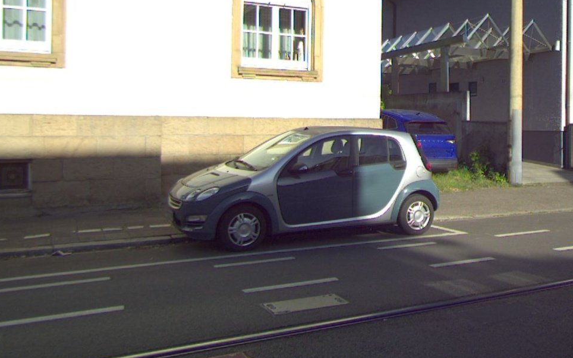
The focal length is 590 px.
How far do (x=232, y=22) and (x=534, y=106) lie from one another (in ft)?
35.1

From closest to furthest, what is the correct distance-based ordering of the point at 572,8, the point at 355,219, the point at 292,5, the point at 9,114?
the point at 355,219 → the point at 9,114 → the point at 292,5 → the point at 572,8

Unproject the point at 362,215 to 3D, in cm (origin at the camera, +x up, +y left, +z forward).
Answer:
(-50, -107, 816)

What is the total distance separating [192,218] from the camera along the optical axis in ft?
25.0

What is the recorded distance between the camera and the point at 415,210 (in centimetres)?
826

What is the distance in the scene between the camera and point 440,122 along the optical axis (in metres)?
13.6

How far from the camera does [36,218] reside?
376 inches

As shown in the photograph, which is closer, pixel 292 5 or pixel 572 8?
pixel 292 5

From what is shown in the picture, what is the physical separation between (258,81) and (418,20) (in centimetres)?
1428

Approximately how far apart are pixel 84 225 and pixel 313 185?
3.41 meters

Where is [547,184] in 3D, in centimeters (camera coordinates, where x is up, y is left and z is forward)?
(-18, -614, 1307)

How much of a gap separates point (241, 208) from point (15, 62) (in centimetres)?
446

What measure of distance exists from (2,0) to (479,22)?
48.9 ft

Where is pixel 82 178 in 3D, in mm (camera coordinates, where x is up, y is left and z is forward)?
(47, 3106, 9981)

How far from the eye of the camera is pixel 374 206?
8.20 meters

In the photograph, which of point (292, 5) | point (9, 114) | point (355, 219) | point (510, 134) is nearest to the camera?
point (355, 219)

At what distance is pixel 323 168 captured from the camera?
887cm

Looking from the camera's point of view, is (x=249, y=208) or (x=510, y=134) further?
(x=510, y=134)

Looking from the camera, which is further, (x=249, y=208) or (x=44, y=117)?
(x=44, y=117)

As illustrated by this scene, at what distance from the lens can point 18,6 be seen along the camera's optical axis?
9679 mm

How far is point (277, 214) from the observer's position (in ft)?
25.2

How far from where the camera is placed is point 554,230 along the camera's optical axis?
8045mm

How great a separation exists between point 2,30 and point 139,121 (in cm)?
244
